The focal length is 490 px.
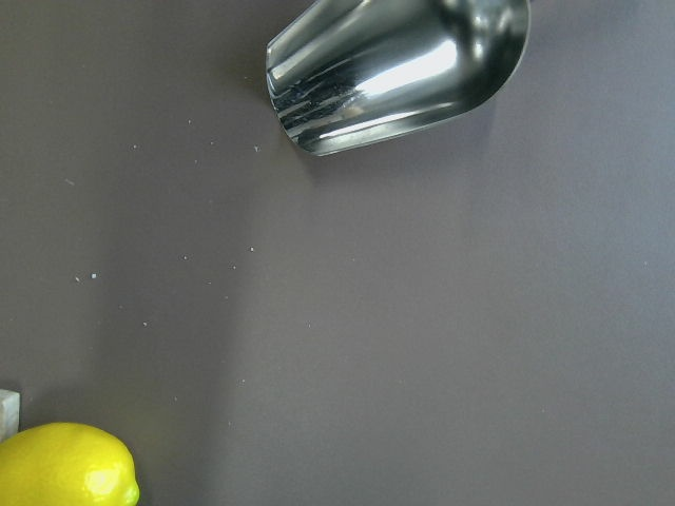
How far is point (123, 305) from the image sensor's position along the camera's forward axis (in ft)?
1.034

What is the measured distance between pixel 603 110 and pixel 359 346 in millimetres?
214

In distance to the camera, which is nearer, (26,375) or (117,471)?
(117,471)

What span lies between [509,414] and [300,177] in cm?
20.9

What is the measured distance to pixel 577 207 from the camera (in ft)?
1.016

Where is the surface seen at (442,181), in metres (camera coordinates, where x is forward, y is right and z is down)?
(0.307, 0.065, -0.044)

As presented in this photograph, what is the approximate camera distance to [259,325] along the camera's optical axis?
1.040 ft

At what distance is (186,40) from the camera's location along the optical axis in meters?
0.297

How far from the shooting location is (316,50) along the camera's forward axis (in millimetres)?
274

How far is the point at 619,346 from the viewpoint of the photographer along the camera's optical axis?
1.049ft

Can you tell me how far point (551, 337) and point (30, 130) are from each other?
35.7 centimetres

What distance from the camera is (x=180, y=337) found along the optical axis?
1.043 ft

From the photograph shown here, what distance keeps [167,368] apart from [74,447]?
0.067 m

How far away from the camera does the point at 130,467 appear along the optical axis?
0.983ft

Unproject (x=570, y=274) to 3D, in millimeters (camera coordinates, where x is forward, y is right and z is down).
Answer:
(315, 149, 15)

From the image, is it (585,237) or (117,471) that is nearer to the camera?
(117,471)

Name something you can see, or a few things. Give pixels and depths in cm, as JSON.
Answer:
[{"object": "shiny metal scoop", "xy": [396, 67], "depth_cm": 27.4}]
